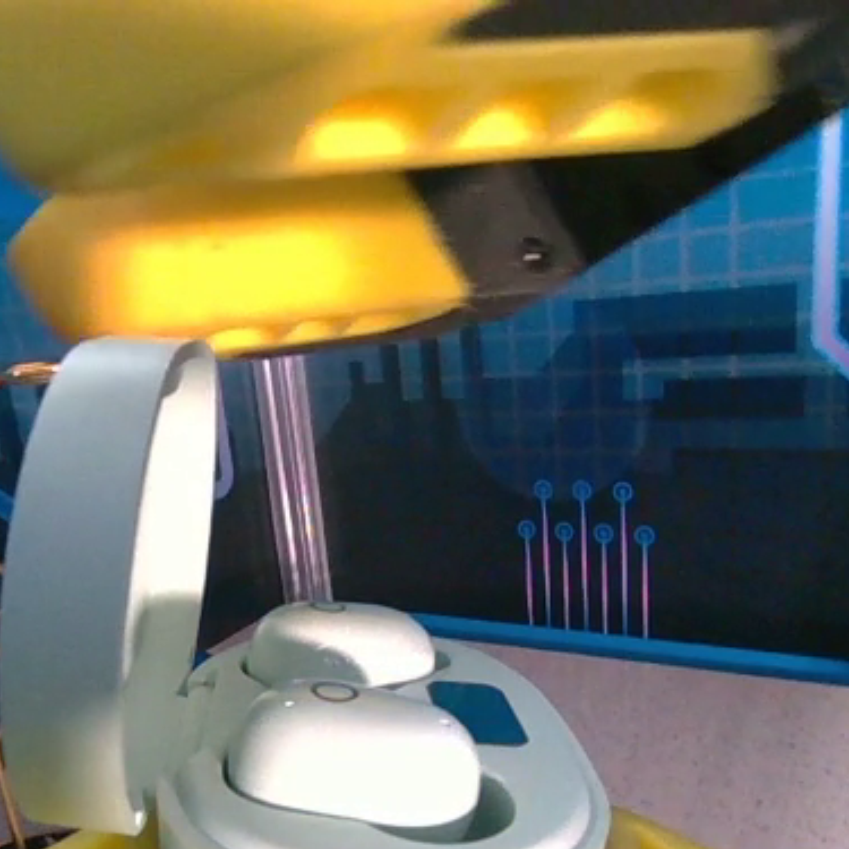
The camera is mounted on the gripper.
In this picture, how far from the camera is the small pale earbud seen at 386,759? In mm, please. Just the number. 69
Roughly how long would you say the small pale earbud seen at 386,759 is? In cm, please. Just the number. 2.0
